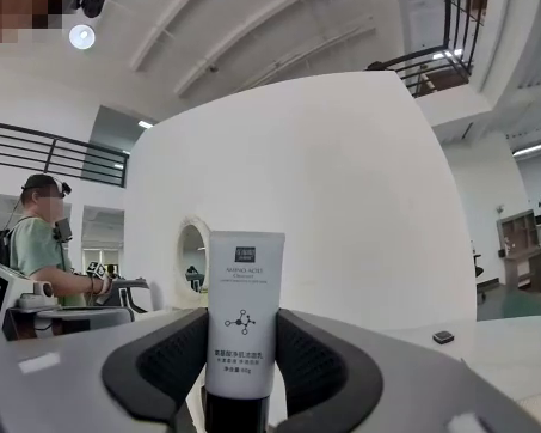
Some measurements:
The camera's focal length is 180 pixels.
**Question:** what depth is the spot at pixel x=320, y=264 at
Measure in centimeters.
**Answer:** 87.1 centimeters.

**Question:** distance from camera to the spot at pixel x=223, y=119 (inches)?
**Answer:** 56.0 inches.

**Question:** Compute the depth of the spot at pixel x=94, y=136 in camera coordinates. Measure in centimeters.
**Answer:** 295.1 centimeters.

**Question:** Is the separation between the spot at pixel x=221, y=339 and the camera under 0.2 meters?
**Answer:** Yes.

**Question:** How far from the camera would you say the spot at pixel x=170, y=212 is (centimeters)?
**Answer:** 168.4 centimeters.

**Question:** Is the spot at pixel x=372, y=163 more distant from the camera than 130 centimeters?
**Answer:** No.

